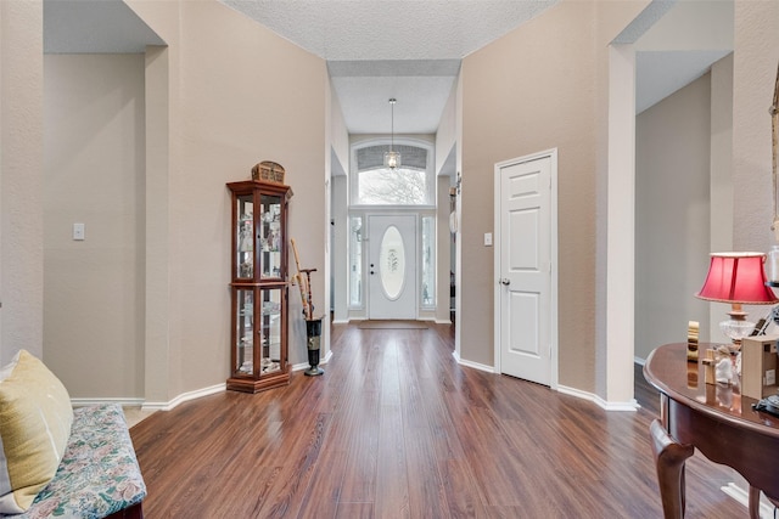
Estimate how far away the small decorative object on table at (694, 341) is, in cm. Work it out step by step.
Edges: (693, 320), (692, 362)
Actual size ≈ 16.2 cm
Size in pixels = √((693 − 692)² + (362 − 320)²) = 42 px
Focal length ≈ 340 px
Distance from the camera = focal length × actual size / size in pixels = 340 × 16.2 / 42 = 131.1 cm
